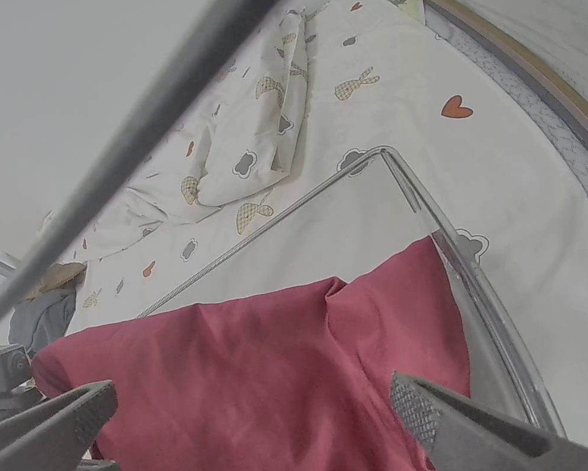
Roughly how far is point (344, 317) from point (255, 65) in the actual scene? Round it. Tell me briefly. My estimate is 60 centimetres.
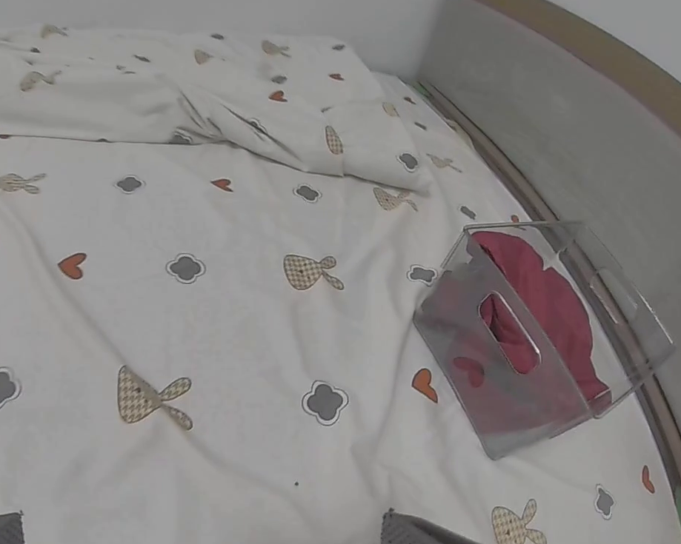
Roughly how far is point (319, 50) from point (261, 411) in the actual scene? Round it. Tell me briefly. My estimate is 99 centimetres.
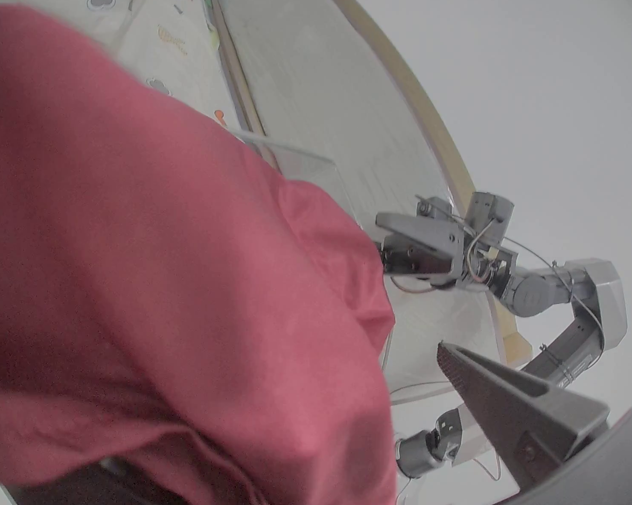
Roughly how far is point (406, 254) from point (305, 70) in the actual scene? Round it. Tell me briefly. My estimate is 45 centimetres.
